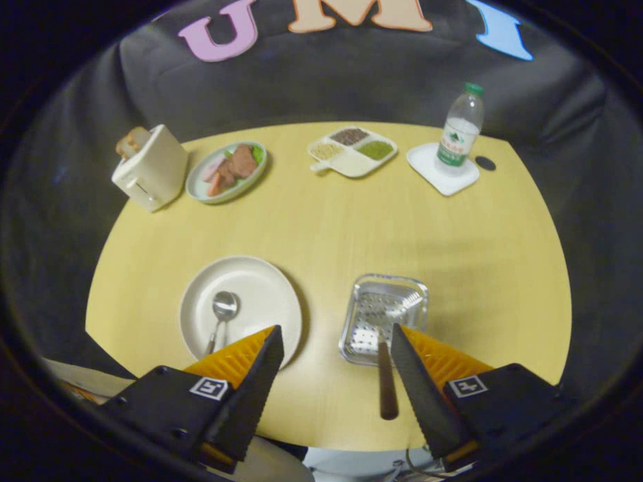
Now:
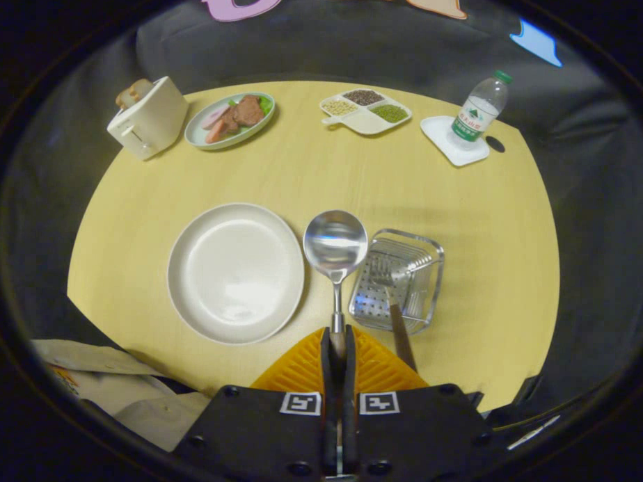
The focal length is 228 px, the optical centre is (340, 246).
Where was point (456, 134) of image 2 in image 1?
[442, 162]
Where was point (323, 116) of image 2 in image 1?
[312, 162]
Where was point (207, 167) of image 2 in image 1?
[210, 220]
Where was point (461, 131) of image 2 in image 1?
[446, 158]
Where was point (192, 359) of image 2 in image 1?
hidden
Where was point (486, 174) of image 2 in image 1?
[478, 198]
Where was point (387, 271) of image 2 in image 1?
[381, 310]
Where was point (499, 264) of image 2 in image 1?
[502, 289]
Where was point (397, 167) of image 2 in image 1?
[386, 206]
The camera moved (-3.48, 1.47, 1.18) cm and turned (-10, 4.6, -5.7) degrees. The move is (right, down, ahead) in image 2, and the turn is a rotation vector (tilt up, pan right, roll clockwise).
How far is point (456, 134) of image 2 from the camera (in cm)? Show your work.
Same point in image 1: (442, 162)
Lens distortion: too large to triangulate
Estimated depth ≈ 33.7 cm
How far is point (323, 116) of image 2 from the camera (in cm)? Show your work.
Same point in image 1: (312, 162)
Lens distortion: too large to triangulate
Estimated depth ≈ 38.8 cm
